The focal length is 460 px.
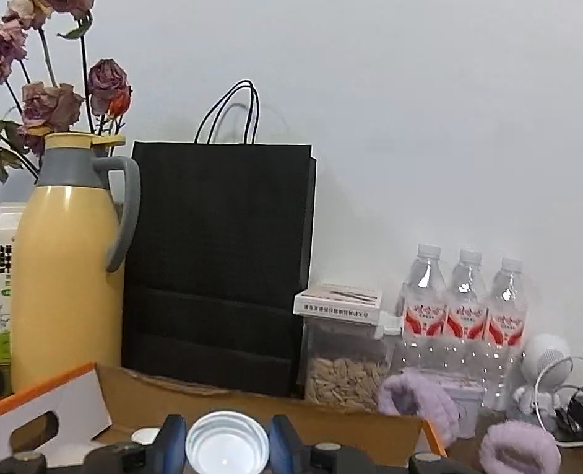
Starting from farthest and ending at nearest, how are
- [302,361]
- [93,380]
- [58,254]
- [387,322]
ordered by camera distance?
[302,361]
[387,322]
[58,254]
[93,380]

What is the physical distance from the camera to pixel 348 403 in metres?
0.53

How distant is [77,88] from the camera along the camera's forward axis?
724mm

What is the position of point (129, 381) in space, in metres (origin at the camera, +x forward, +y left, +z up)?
(0.406, 0.155, -0.136)

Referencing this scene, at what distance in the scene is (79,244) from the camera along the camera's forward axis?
1.483ft

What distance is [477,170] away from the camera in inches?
25.04

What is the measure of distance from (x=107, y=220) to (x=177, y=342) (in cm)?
19.1

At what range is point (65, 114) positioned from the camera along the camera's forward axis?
0.52 m

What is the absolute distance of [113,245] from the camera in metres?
0.46

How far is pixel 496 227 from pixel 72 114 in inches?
23.69

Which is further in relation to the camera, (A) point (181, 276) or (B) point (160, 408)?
(A) point (181, 276)

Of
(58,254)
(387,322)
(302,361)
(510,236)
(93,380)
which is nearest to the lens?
(93,380)

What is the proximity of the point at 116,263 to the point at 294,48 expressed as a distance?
16.86 inches

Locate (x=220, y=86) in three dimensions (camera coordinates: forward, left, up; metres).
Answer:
(0.690, 0.104, 0.238)

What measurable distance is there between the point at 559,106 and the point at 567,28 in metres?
0.15

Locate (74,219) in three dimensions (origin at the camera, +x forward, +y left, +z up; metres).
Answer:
(0.455, 0.230, 0.025)

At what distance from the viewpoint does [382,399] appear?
1.526 feet

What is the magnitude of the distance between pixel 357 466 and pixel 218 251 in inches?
19.81

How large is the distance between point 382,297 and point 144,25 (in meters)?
0.59

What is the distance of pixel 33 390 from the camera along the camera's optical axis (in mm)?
313

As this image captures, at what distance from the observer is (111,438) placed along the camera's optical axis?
0.39 metres

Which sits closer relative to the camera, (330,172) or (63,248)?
(63,248)

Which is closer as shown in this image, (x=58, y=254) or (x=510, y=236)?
(x=58, y=254)
